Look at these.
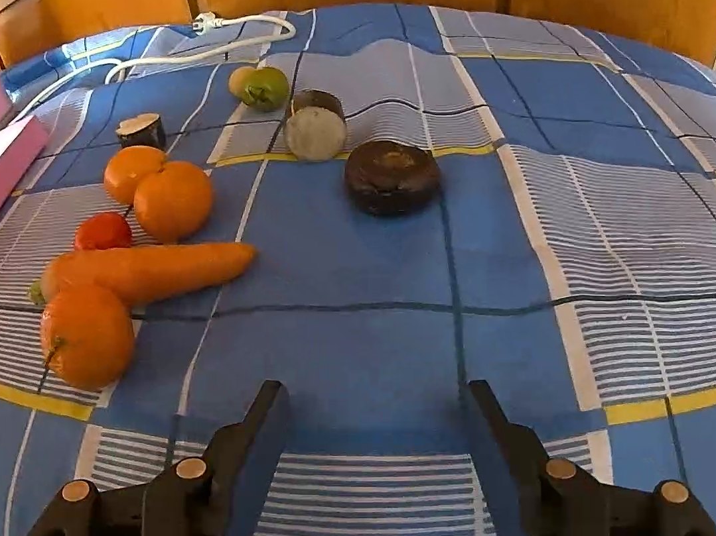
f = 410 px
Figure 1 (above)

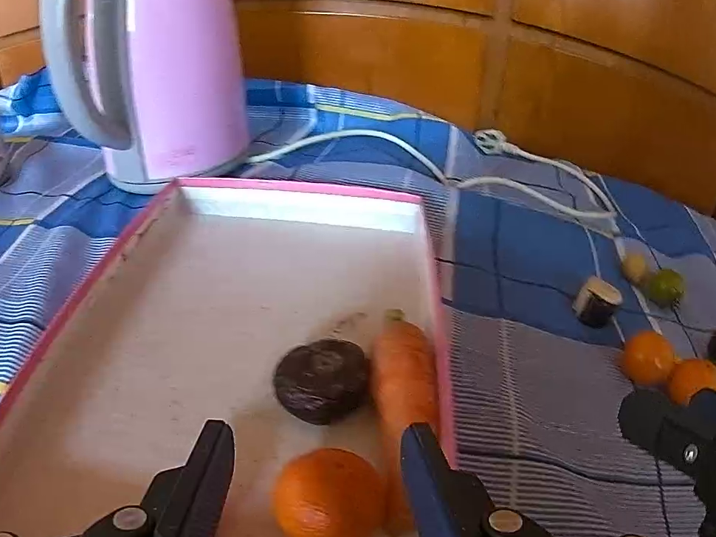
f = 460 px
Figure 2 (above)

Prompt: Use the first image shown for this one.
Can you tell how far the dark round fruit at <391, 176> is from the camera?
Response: 17 centimeters

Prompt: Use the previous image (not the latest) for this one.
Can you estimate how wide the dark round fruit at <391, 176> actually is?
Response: 4 centimeters

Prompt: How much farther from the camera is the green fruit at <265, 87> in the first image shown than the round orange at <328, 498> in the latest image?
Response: 10 centimeters

